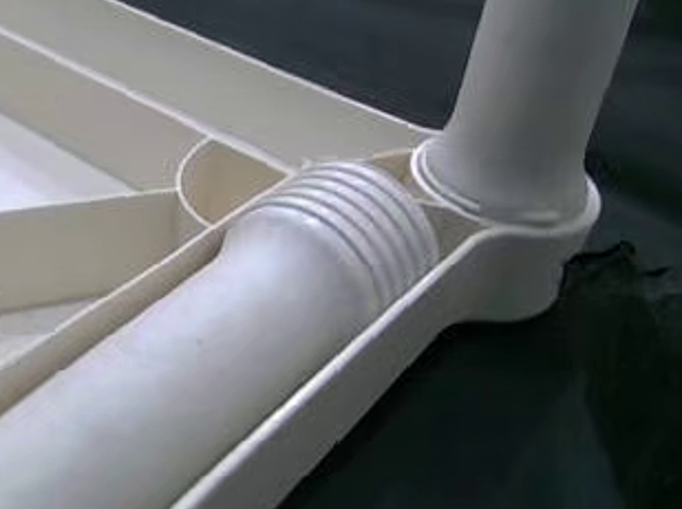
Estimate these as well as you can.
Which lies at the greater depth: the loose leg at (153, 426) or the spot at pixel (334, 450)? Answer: spot at pixel (334, 450)
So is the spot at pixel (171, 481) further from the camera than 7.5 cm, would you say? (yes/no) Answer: yes
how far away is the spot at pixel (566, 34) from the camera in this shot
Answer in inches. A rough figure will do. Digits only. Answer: 9
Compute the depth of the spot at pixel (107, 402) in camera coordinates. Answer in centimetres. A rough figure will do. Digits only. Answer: 17
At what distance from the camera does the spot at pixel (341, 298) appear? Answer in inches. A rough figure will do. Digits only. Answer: 8
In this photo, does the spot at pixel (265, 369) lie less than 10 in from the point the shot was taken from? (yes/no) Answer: yes
